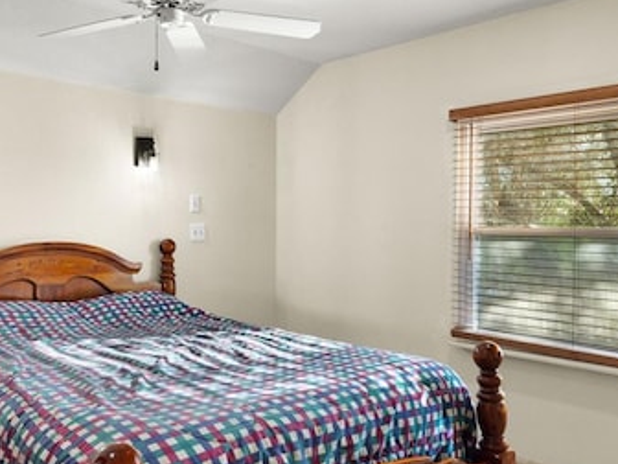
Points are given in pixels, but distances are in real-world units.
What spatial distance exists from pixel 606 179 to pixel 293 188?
2007mm

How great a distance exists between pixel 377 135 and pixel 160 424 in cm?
261

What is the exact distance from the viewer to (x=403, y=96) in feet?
12.3

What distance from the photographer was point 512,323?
3.35m

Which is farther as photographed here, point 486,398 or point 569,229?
point 569,229

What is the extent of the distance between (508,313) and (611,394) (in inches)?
23.1

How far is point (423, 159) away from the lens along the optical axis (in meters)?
3.65

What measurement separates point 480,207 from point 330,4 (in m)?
1.30

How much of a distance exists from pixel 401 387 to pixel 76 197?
2.21m

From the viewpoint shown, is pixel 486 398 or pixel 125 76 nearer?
pixel 486 398

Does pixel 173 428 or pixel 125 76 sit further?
pixel 125 76

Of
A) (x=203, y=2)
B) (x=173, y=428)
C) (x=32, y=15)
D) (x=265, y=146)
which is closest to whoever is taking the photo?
(x=173, y=428)

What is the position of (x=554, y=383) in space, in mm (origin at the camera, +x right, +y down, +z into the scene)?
(1159, 721, 3177)

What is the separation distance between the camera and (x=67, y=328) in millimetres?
2977

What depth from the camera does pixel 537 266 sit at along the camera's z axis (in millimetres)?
3245

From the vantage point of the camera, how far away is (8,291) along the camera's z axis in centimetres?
316

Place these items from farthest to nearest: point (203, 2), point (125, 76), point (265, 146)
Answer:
point (265, 146)
point (125, 76)
point (203, 2)

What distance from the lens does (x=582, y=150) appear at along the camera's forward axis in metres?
3.07

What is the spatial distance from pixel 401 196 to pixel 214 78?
4.32 ft

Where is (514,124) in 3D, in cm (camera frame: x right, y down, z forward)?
(101, -54, 330)

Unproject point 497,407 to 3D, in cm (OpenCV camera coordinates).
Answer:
(64, 60, 227)

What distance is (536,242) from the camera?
3.25 m

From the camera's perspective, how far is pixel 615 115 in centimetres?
297
